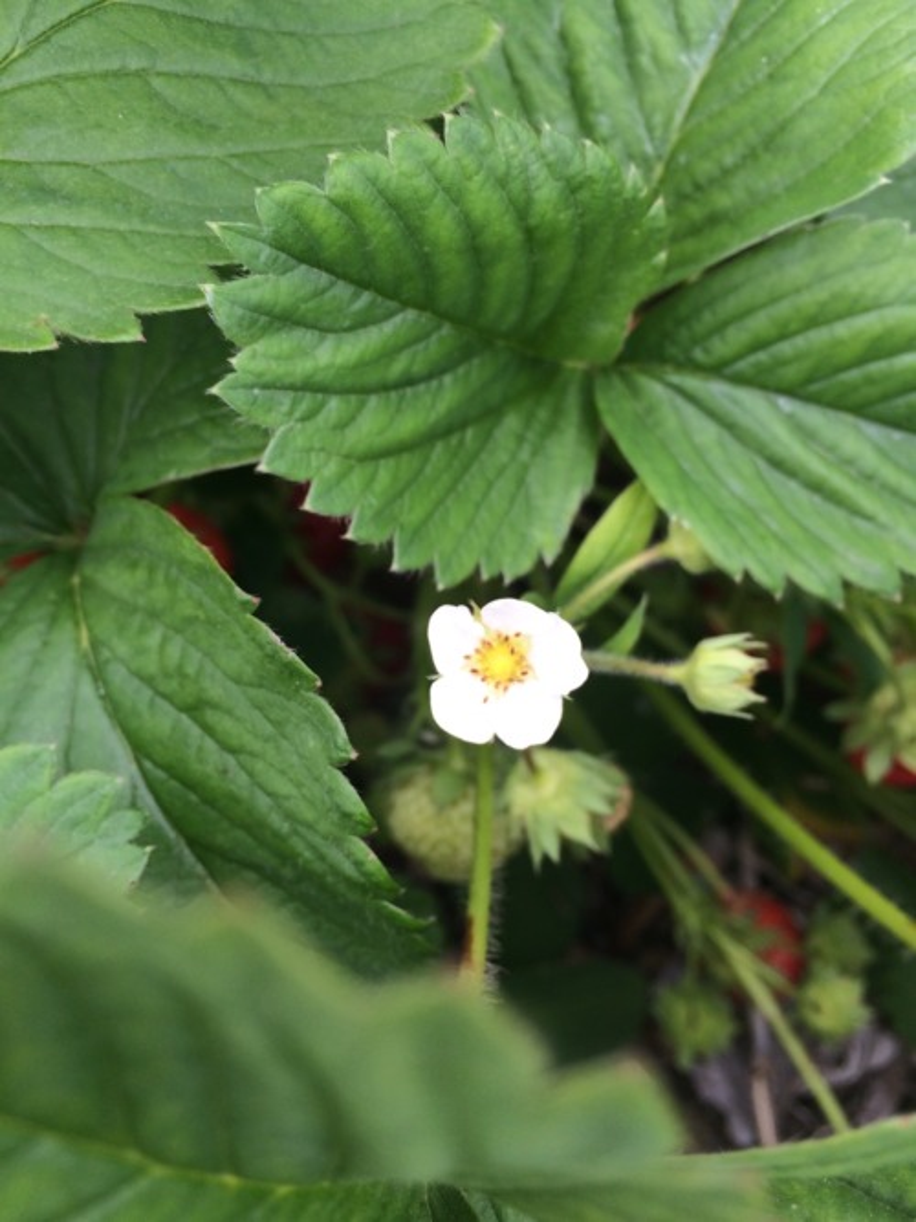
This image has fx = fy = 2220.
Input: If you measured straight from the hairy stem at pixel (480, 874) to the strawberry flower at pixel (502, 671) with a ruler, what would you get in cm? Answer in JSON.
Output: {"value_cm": 2.4}
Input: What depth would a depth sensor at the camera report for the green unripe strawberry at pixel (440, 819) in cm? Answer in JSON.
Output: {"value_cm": 27.5}
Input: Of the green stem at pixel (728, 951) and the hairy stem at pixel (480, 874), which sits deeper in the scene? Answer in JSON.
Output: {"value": "green stem"}
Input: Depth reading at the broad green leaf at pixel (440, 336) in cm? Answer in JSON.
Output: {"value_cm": 25.4}
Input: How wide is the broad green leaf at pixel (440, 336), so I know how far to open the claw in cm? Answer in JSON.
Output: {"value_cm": 5.0}
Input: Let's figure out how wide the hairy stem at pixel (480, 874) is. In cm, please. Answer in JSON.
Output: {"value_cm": 0.2}
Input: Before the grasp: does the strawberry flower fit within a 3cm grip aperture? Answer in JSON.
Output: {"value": true}
